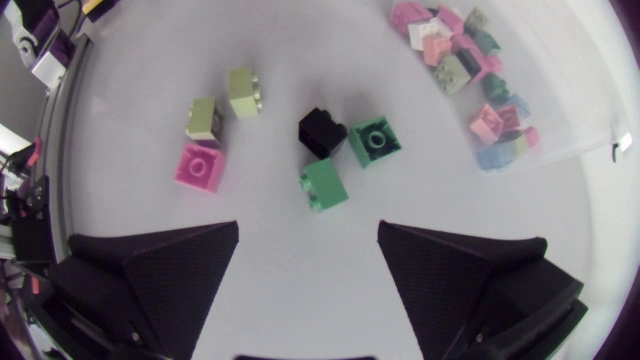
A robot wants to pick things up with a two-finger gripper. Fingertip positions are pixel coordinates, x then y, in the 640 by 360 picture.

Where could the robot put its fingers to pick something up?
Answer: [[290, 203], [346, 178]]

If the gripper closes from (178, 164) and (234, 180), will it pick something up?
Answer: Yes

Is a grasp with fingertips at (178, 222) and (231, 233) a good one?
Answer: No

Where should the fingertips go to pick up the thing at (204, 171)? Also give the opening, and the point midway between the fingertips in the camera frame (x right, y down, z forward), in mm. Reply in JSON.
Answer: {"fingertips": [[175, 170], [236, 181]], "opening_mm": 59, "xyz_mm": [-87, 6, 171]}

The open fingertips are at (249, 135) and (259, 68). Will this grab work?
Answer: Yes

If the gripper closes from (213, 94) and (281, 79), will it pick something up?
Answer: Yes

